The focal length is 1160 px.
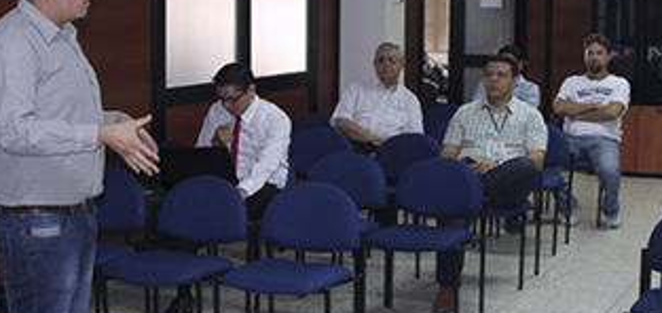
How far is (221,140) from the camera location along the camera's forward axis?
7037mm

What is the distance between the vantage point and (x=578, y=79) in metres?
9.52

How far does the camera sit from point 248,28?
8720 mm

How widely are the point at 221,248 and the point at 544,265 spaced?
2.21 meters

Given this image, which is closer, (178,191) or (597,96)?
(178,191)

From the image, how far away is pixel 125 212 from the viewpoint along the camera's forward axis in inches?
235

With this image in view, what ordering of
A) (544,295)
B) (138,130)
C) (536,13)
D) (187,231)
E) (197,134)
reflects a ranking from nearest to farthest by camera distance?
1. (138,130)
2. (187,231)
3. (544,295)
4. (197,134)
5. (536,13)

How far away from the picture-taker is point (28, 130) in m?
3.70

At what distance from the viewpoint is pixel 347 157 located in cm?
675

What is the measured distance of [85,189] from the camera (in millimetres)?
3906

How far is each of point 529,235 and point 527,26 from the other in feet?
14.7

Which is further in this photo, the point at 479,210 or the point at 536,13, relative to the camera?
the point at 536,13

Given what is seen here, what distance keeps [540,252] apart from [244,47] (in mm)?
2664

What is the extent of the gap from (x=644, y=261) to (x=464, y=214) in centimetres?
154

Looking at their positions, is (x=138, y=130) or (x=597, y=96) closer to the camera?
(x=138, y=130)

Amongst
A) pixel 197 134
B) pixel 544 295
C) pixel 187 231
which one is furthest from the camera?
pixel 197 134

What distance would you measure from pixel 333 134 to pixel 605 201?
247cm

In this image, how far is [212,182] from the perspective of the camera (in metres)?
5.75

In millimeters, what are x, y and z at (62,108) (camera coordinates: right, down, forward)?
(-880, -155, 3898)

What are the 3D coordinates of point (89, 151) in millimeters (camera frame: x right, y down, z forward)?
(-757, -15, 3722)

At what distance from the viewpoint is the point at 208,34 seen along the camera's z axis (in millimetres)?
8293

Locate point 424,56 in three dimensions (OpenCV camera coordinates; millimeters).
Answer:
(982, -1055, 12246)

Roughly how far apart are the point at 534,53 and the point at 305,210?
7.44m
